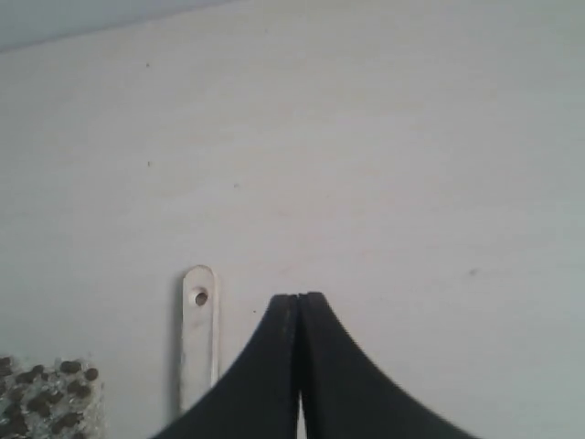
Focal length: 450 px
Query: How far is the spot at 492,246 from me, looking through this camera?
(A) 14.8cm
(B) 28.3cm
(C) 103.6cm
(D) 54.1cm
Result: B
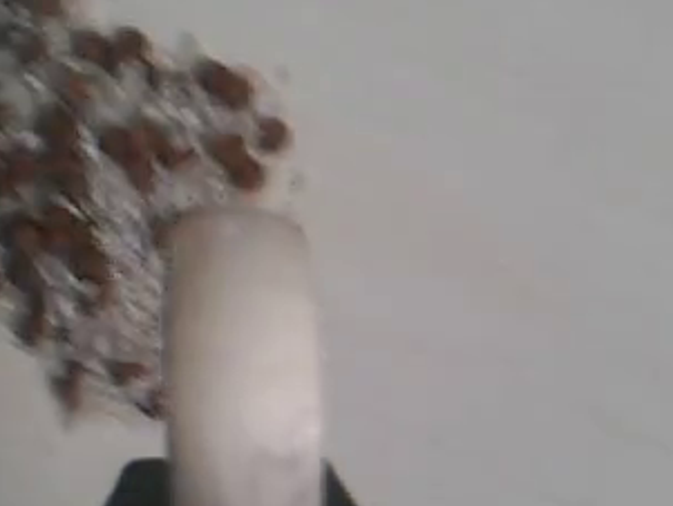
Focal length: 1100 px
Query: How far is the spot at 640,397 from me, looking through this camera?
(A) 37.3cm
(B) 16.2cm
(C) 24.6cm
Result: C
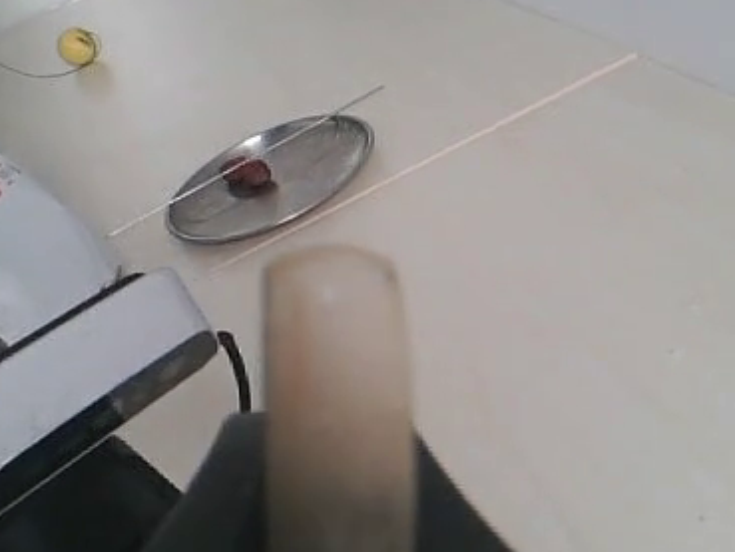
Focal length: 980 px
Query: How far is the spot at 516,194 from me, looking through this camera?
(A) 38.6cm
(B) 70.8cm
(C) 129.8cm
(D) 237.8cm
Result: B
